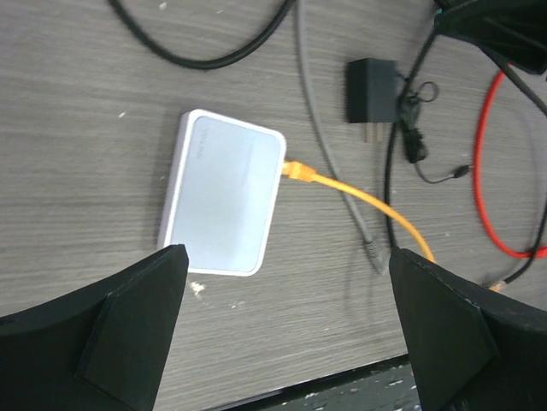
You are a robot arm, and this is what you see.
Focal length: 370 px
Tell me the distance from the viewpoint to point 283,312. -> 30.8 centimeters
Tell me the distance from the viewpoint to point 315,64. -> 28.8 centimeters
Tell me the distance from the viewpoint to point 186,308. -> 27.1 centimeters
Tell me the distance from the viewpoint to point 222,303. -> 28.3 centimeters
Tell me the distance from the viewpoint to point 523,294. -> 47.3 centimeters
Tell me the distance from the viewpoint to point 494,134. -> 39.8 centimeters
